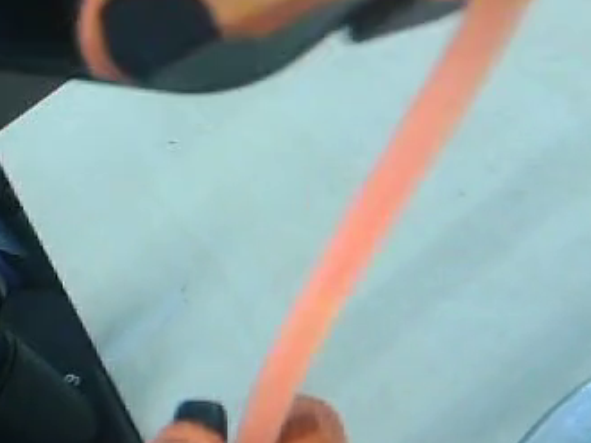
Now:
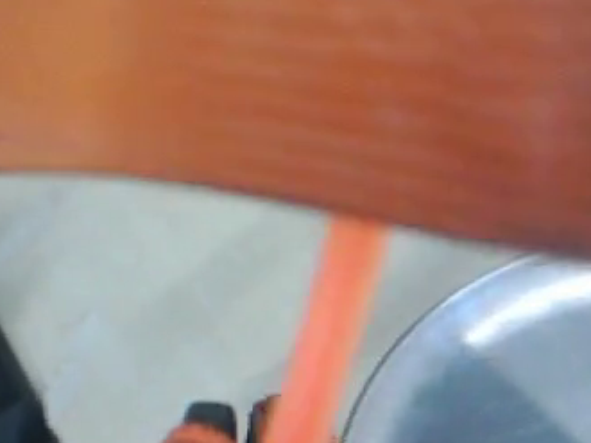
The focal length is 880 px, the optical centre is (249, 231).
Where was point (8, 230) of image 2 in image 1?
[138, 321]
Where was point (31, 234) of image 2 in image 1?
[160, 324]
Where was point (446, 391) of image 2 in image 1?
out of view
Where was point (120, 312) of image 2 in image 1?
[245, 401]
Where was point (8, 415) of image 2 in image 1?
out of view
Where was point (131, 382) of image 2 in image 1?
out of view
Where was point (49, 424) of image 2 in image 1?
out of view
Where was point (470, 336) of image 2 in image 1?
out of view
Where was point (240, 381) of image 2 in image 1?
out of view
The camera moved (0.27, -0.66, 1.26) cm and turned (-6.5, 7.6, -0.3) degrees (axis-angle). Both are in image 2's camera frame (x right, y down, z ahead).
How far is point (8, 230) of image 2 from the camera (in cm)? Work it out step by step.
In image 1: (138, 321)
Lens distortion: small
With the camera's turn undone = (138, 321) rotated by (6.5, -7.6, 0.3) degrees = (17, 221)
Shift in x = 17 - 8 = 9 px, too small to triangulate
Depth by eye: about 58.2 cm
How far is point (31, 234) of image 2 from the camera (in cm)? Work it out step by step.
In image 1: (160, 324)
Lens distortion: small
With the camera's turn undone = (160, 324) rotated by (6.5, -7.6, 0.3) degrees = (40, 224)
Shift in y = 224 - 234 = -10 px
Pixels from centre = 224 - 231 = -7 px
Depth = (focal length * move down - pixels from centre * move ahead) / shift = (880 * (-0.66) - (-7) * 1.26) / (-10) = (-580.8 - (-8.82)) / (-10) = -571.98 / (-10) = 57.2 cm
